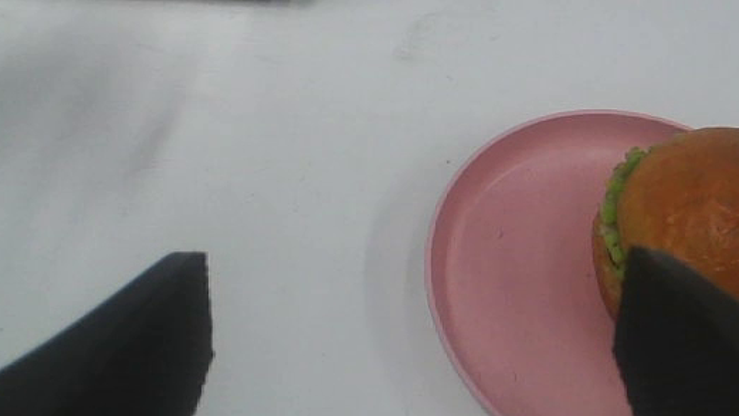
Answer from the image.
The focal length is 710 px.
Query: Under 10 centimetres from my fingertips to the burger located at (732, 233)? Return JSON.
Result: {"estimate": false}
Query: What is the Euclidean distance from the gripper fingertips to the round pink plate located at (512, 290) in cm? Return JSON.
Result: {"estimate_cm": 26.9}
